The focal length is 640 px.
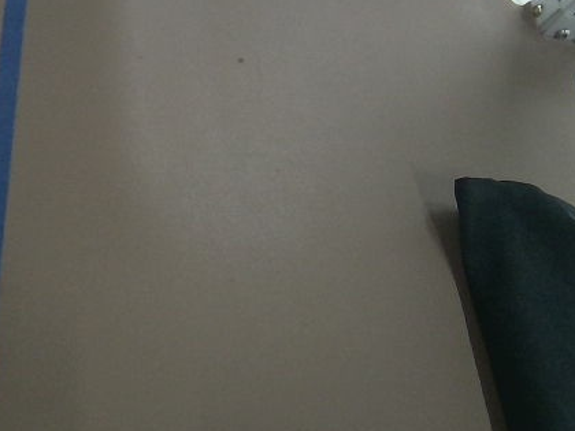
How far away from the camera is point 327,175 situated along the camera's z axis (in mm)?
350

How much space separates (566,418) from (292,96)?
22.4 cm

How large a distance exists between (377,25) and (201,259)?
22.4cm

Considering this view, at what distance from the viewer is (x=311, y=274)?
315 millimetres

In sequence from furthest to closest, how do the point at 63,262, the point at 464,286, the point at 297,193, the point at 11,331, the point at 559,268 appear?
1. the point at 559,268
2. the point at 464,286
3. the point at 297,193
4. the point at 63,262
5. the point at 11,331

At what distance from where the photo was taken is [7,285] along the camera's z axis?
247 millimetres

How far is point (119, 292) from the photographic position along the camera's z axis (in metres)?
0.267

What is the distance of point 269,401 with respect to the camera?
275 mm

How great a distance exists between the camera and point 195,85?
338 millimetres

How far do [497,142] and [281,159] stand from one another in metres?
0.165

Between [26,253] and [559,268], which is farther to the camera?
[559,268]

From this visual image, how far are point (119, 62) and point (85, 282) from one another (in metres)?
0.123

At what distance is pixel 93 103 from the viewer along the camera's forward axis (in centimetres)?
30.4

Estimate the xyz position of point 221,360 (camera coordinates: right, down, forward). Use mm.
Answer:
(-29, 63, 273)

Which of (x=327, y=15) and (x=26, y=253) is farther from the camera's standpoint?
(x=327, y=15)

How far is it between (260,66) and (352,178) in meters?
0.083

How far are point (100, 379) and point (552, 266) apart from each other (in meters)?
0.275

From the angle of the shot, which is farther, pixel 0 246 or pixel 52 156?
pixel 52 156

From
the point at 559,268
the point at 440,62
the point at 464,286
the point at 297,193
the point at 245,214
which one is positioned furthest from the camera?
the point at 440,62

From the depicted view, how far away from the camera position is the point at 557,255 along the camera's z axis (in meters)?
0.398

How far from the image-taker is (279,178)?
33.4 centimetres

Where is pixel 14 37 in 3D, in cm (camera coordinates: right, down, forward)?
(-13.2, -8.7, 30.1)

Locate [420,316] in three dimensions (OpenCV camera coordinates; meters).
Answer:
(0.068, 0.052, 0.334)
